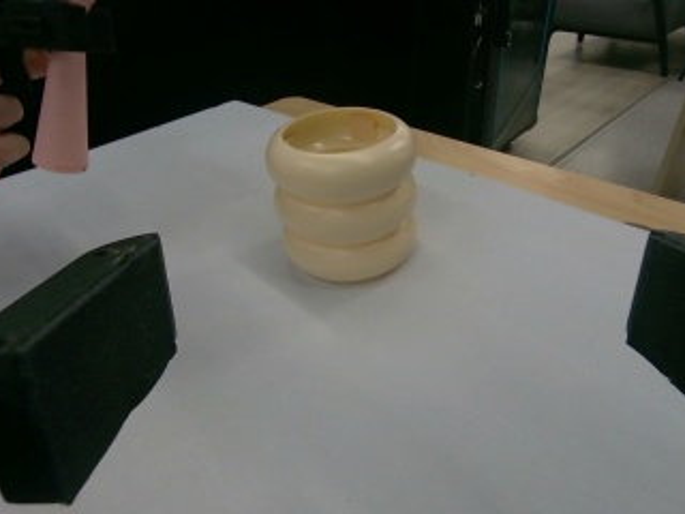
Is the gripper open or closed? The gripper is open.
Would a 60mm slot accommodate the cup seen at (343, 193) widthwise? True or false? false
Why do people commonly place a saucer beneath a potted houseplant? A saucer catches excess water that drains from the pot and protects the surface below.
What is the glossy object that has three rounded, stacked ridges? A ribbed cup or pot
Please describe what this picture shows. A cream-coloured, ribbed container stands on a white tabletop between two dark gripper fingers, while part of a hand and a pink object are visible at the upper left.
